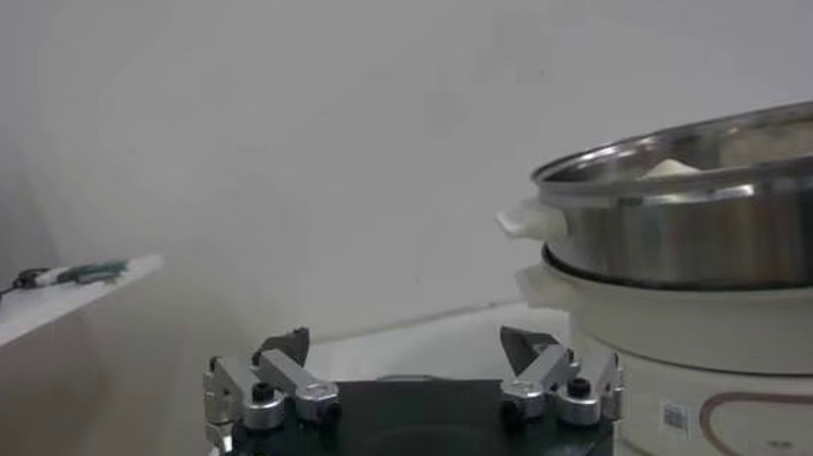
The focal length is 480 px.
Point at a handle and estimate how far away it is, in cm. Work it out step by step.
Location: (532, 220)
Opposite edges: (497, 220), (565, 220)
Span in the image = 565 - 497 = 68 px
Physical span ~ 5.5 cm
Distance = focal length * physical span / span in the image = 480 * 5.5 / 68 = 38.8 cm
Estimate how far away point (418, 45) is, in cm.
67.7
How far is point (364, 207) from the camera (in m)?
0.728
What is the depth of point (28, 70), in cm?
73.7
